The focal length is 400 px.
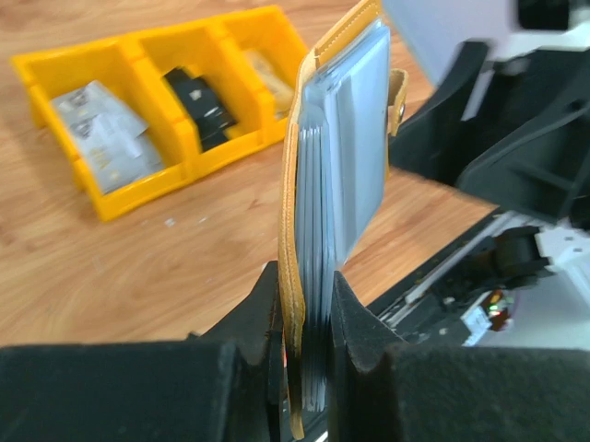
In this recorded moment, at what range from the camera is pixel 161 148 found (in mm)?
504

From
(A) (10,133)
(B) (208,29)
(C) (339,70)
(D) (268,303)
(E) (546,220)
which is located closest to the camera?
(D) (268,303)

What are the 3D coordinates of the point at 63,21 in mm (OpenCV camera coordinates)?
(-302, -260, 531)

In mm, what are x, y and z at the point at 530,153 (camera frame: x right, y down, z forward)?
(121, -35, 197)

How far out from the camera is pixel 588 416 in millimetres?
30

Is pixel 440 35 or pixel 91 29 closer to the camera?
pixel 91 29

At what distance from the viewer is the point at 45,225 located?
1.436 ft

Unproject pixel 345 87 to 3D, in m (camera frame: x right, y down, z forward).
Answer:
(0.017, -0.044, 0.131)

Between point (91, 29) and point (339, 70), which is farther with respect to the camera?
point (91, 29)

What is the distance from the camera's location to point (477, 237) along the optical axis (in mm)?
716

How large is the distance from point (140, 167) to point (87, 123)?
3.02 inches

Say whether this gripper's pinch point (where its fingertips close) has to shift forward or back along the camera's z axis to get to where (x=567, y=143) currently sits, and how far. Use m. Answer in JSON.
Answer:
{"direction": "forward", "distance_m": 0.059}

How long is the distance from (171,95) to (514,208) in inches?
15.42

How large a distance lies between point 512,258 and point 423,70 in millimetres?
475

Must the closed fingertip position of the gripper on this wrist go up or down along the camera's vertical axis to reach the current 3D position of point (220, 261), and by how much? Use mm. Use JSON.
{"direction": "down", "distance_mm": 31}

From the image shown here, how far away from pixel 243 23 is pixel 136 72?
19.3 centimetres

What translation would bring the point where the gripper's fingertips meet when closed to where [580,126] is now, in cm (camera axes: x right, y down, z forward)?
(14.6, -7.0, 5.5)

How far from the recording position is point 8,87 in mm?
473

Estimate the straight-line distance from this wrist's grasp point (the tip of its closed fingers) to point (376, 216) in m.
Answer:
0.502

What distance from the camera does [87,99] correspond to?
481 mm

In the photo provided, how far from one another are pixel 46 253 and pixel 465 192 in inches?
16.66

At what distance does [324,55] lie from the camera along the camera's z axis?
0.130m

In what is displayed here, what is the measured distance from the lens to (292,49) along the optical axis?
0.600m

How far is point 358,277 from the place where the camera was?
1.902ft

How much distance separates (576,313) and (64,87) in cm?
94.6

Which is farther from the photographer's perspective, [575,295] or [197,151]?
[575,295]

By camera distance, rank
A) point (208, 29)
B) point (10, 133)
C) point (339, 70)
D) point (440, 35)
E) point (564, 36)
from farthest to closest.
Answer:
point (440, 35) → point (208, 29) → point (10, 133) → point (564, 36) → point (339, 70)
